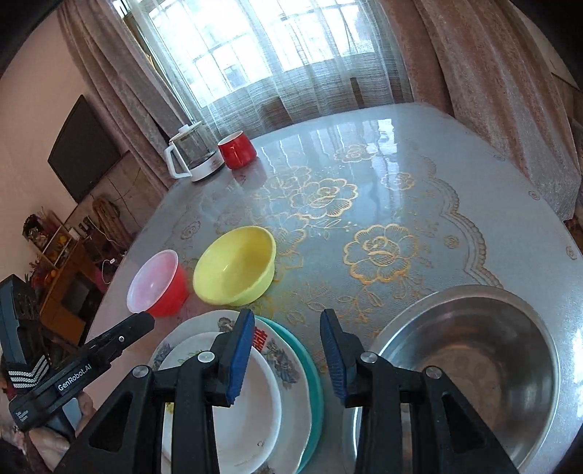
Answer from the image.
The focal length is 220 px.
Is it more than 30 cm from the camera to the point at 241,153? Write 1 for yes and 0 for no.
1

